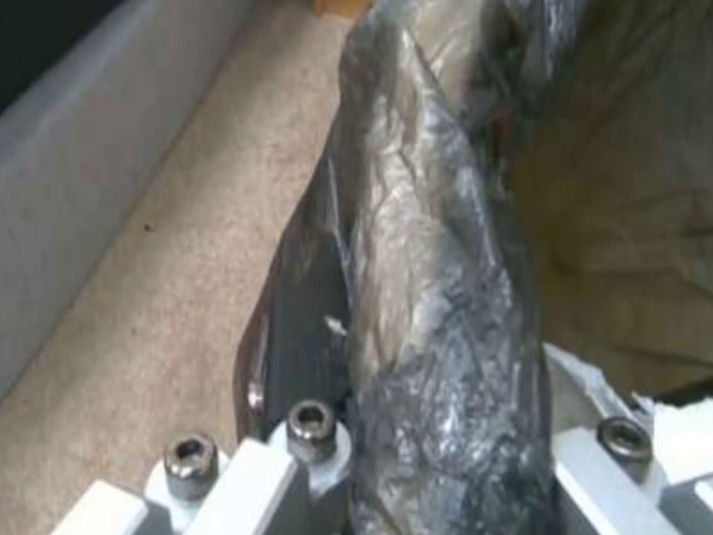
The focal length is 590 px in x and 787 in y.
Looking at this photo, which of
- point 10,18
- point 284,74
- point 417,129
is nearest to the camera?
point 417,129

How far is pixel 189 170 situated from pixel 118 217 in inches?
4.57

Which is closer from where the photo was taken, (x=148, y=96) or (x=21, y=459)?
(x=21, y=459)

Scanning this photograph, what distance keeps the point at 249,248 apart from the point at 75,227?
0.200 m

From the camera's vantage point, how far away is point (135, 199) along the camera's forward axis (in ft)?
2.370

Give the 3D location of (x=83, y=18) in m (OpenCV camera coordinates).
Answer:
(-0.263, -0.180, 0.543)

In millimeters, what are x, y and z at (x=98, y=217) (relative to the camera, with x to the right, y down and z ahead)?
(-297, -42, 651)

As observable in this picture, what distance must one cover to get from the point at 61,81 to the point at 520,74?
0.532 m

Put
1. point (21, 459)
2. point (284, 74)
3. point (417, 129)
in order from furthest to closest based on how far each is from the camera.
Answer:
point (284, 74) > point (21, 459) > point (417, 129)

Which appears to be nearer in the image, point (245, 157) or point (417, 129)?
point (417, 129)

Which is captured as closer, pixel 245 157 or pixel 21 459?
pixel 21 459

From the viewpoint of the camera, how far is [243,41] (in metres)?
0.930

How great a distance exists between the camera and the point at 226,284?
67.7cm

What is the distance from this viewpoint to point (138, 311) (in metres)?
0.649

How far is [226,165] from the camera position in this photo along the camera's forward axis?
78.2 centimetres

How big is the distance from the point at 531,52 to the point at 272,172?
0.666m

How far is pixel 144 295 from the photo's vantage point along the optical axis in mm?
662

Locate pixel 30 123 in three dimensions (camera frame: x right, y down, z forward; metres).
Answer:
(-0.301, -0.100, 0.515)

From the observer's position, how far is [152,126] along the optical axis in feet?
2.349

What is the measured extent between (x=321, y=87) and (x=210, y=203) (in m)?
0.234

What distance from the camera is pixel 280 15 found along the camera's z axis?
3.200 ft

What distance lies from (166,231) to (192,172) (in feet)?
0.279

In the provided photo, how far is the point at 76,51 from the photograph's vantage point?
1.833 feet
